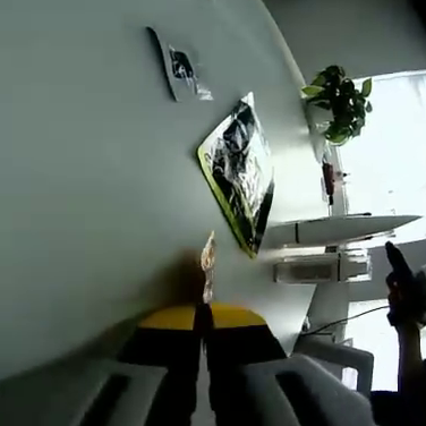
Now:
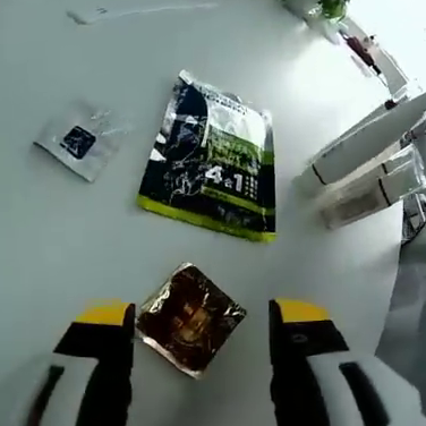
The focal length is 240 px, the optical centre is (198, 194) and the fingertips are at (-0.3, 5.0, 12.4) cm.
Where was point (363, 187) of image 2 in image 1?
[318, 260]
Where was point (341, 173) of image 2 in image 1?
[313, 241]
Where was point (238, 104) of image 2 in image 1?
[265, 147]
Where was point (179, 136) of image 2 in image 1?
[233, 133]
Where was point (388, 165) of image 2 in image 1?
[343, 255]
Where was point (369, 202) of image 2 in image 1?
[324, 272]
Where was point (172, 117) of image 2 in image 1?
[234, 116]
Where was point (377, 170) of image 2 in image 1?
[335, 255]
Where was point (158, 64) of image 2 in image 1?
[232, 72]
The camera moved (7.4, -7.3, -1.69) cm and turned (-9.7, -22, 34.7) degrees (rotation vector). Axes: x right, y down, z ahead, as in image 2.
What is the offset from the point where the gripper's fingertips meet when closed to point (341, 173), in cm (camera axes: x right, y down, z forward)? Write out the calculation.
Same point in image 1: (313, 241)
Lens distortion: large, but it mostly cancels out here
Without the rotation = (313, 241) rotated by (9.7, 22, -34.7) degrees = (452, 77)
Parallax in x = 452 - 341 = 111 px
Pixels from centre = 452 - 198 = 254 px
Depth = (focal length * move right - pixels from centre * move ahead) / parallax = (240 * 7.4 - 254 * (-1.69)) / 111 = (1776 - (-429.26)) / 111 = 2205.26 / 111 = 19.9 cm
Right of the camera ≈ 13.7 cm
Down from the camera ≈ -1.9 cm
Offset = (right, down, depth) - fingertips = (13.7, -1.9, 19.9) - (-0.3, 5.0, 12.4) = (14.0, -6.9, 7.5) cm
Would closing now pinch that exact spot? no
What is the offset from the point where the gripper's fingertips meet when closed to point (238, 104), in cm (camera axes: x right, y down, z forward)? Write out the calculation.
Same point in image 1: (265, 147)
Lens distortion: small
Without the rotation = (265, 147) rotated by (9.7, 22, -34.7) degrees = (318, 22)
Parallax in y = 22 - 104 = -82 px
Pixels from centre = 22 - 194 = -172 px
Depth = (focal length * move down - pixels from centre * move ahead) / parallax = (240 * (-7.3) - (-172) * (-1.69)) / (-82) = (-1752 - 290.68) / (-82) = -2042.68 / (-82) = 24.9 cm
Right of the camera ≈ 4.4 cm
Down from the camera ≈ -9.9 cm
Offset = (right, down, depth) - fingertips = (4.4, -9.9, 24.9) - (-0.3, 5.0, 12.4) = (4.7, -14.9, 12.5) cm
Would closing now pinch that exact spot? no
